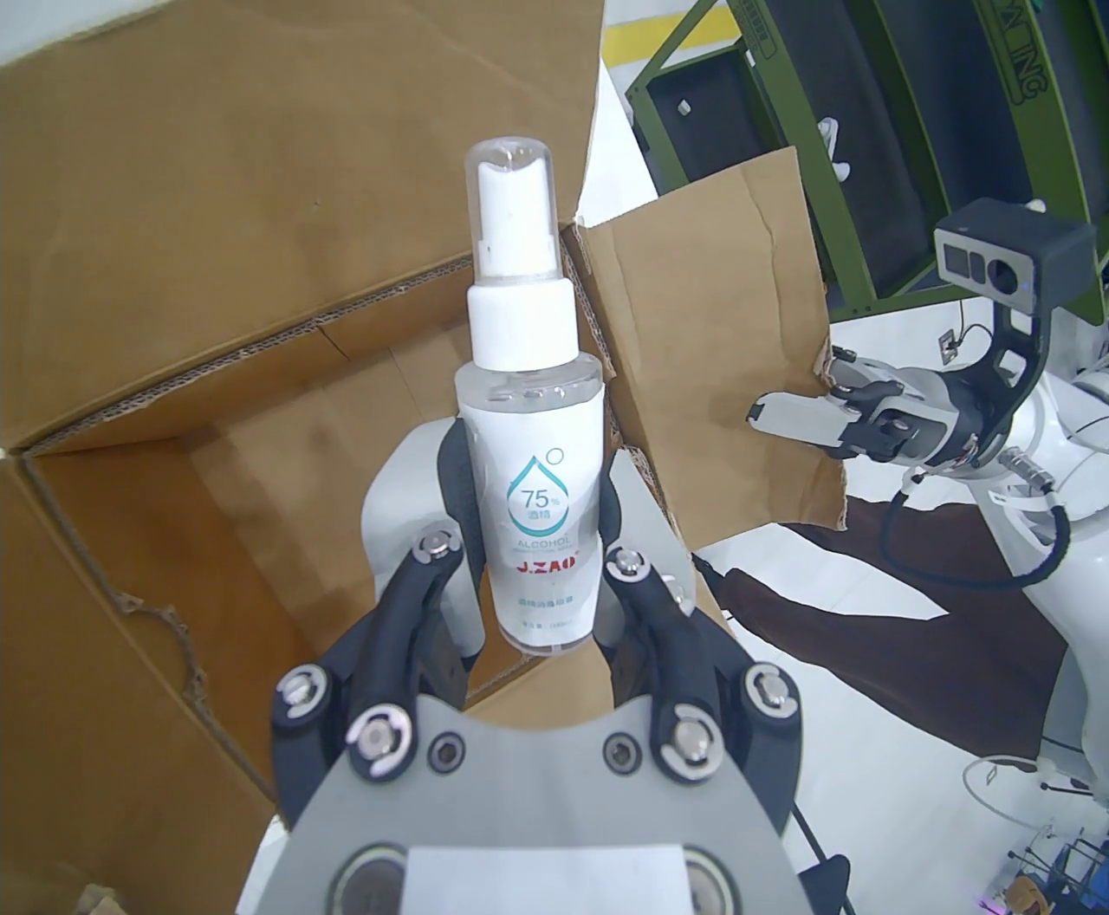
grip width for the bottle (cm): 4.0
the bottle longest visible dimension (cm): 14.4
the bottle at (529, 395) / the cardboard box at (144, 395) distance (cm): 22.1
